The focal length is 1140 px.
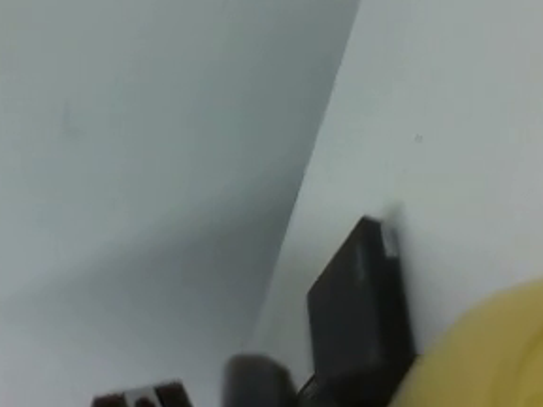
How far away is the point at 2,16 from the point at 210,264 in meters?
0.360

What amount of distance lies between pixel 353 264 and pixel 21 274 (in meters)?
0.382

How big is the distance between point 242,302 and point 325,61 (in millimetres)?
299

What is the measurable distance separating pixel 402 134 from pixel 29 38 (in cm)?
40.8

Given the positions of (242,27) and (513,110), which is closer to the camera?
(513,110)

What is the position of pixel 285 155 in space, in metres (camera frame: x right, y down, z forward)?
(0.017, -0.056, 1.327)

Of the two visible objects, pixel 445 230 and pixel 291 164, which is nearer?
pixel 445 230

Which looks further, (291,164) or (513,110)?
(291,164)

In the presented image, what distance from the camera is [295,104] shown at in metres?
1.331

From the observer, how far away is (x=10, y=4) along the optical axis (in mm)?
1184

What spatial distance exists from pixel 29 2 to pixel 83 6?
0.200 feet

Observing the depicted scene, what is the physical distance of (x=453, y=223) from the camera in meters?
0.952

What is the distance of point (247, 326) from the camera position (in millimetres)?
1307

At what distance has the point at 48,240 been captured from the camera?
1.200 metres

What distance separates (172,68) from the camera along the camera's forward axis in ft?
4.149

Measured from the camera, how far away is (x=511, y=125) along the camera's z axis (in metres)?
0.921

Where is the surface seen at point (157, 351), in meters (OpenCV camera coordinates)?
(-0.125, 0.163, 1.256)

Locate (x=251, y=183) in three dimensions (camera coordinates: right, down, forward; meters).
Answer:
(-0.022, -0.022, 1.308)

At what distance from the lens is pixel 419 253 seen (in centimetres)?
99.3

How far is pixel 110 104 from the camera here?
1232mm

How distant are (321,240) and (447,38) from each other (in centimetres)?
25.6
